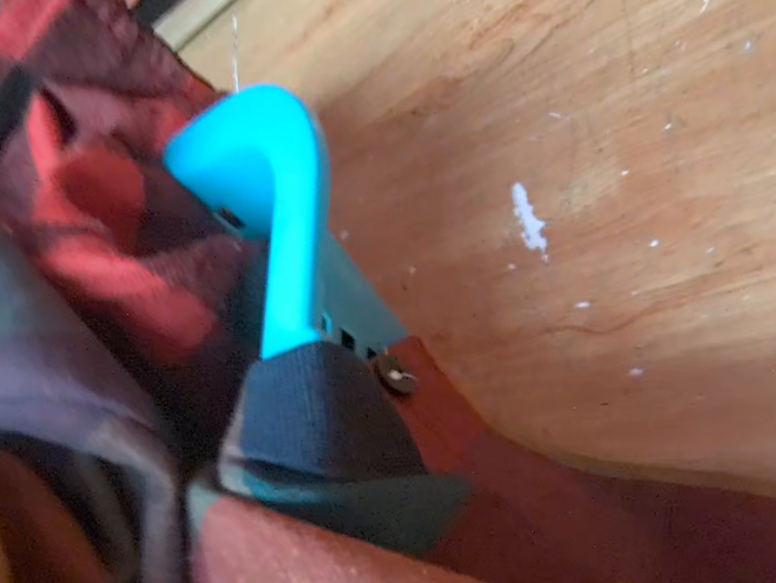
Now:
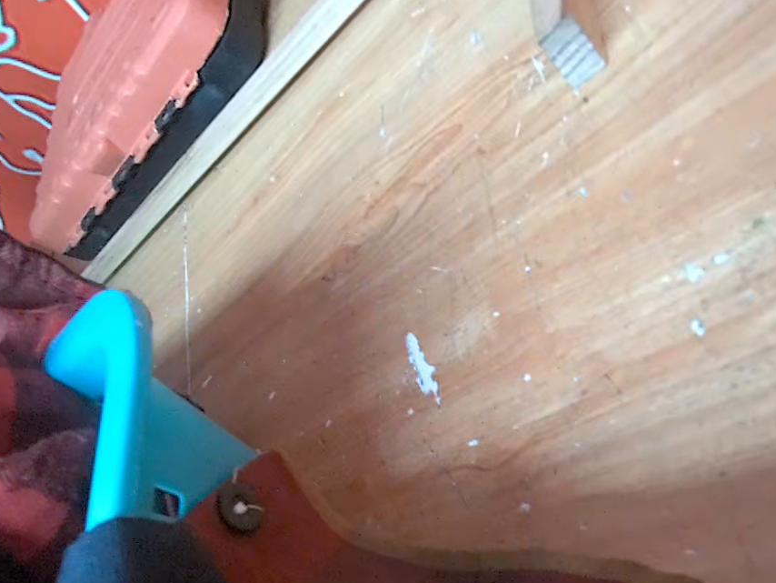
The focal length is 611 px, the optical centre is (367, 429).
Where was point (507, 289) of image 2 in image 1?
[641, 147]
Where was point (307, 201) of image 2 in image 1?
[398, 19]
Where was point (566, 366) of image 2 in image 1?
[702, 235]
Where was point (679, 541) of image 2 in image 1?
out of view
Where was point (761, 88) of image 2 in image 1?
out of view
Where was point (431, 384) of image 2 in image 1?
[538, 240]
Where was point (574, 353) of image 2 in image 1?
[713, 223]
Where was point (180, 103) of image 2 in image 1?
out of view
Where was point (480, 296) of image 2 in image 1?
[607, 151]
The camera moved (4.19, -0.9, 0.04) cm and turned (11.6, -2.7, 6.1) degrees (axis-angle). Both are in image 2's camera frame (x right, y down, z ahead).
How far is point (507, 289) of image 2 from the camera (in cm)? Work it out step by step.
Match in image 1: (641, 147)
Lens distortion: small, but non-square pixels can throw off triangulation
Estimated depth ≈ 20.0 cm
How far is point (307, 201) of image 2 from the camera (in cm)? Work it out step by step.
Match in image 1: (398, 19)
Lens distortion: small, but non-square pixels can throw off triangulation
Estimated depth ≈ 30.3 cm
